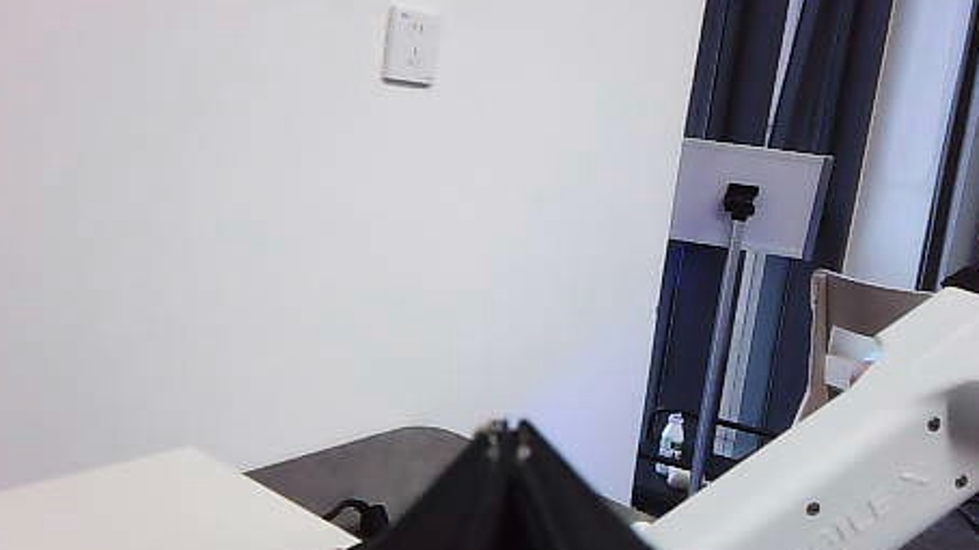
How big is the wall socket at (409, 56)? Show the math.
Real size ≈ 9.2 cm
Opposite edges: (406, 84), (416, 9)
Size in the image = √((416 − 406)² + (84 − 9)²) = 76 px
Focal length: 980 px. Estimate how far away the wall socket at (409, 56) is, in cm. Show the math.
Distance = focal length × real size ÷ size in the image = 980 × 9.2 ÷ 76 = 118.6 cm
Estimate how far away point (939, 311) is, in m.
0.359
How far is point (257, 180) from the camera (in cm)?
107.0
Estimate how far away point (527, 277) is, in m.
1.543
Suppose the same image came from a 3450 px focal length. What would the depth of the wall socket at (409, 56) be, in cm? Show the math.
Distance = focal length × real size ÷ size in the image = 3450 × 9.2 ÷ 76 = 417.6 cm
